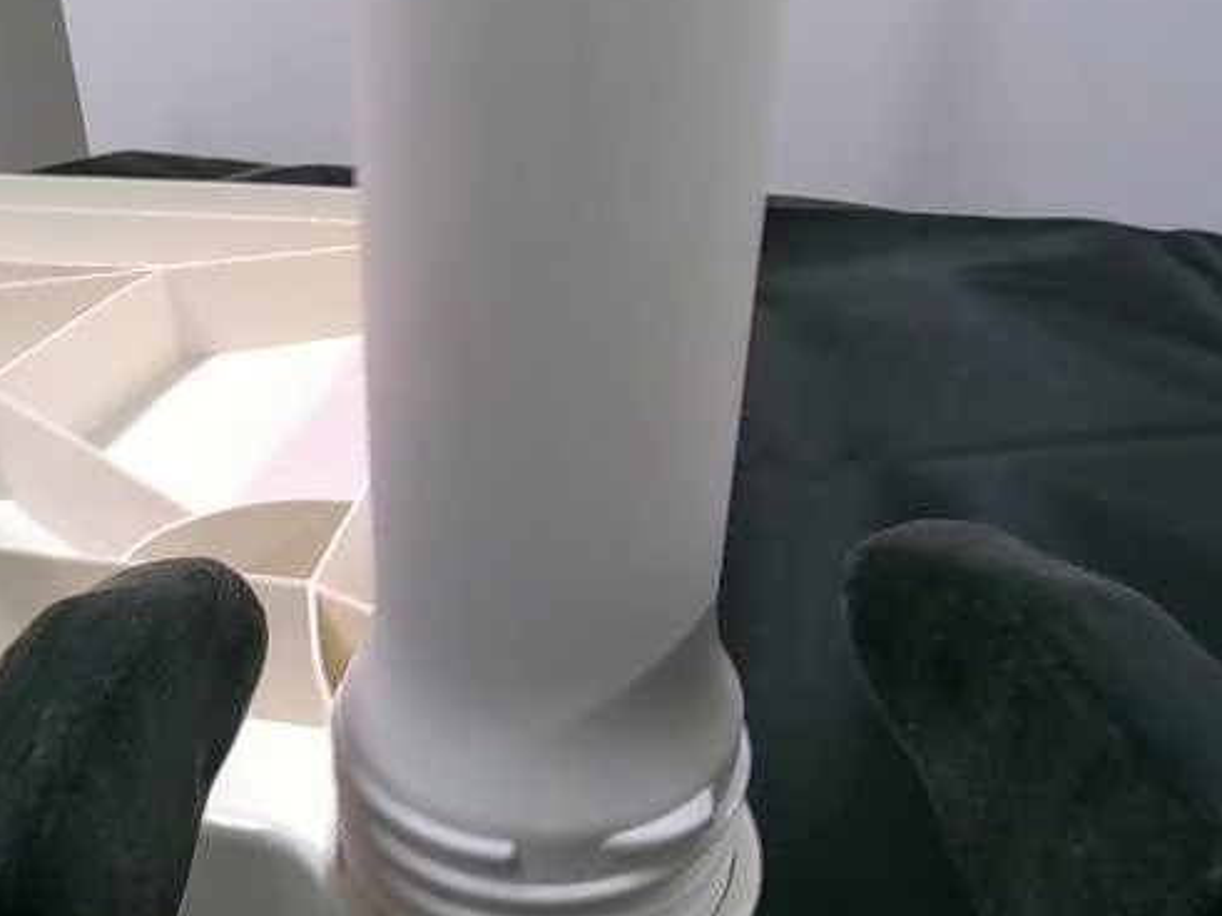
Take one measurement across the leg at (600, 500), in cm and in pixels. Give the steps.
True size ≈ 3.3 cm
Edges: (369, 493), (727, 505)
Size in pixels = √((727 − 369)² + (505 − 493)²) = 358 px
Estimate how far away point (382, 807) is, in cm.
10.1
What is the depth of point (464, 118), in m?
0.072
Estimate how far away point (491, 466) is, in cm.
8.3
